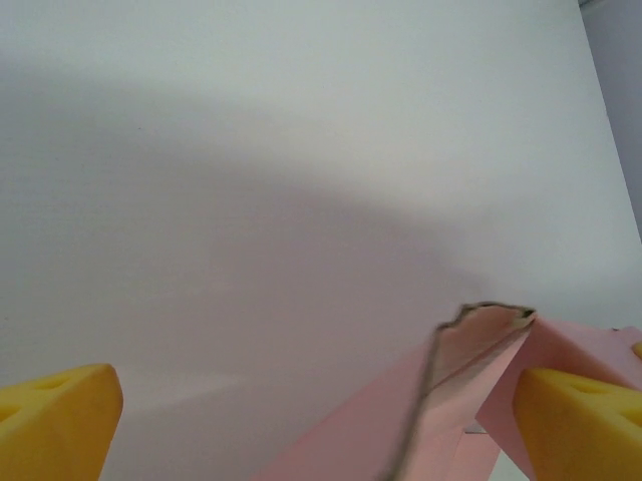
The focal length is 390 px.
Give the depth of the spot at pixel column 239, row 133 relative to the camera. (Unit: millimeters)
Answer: It's roughly 205 mm from the lens.
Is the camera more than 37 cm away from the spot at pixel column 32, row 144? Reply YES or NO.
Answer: NO.
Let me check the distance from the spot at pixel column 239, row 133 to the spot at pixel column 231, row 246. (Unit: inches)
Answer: I'd say 2.4 in.
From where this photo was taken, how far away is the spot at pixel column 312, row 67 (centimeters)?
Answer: Looks like 24.8 cm.
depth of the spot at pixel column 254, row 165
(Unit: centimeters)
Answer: About 20.7 cm from the camera.
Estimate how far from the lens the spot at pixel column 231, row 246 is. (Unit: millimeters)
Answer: Approximately 190 mm.
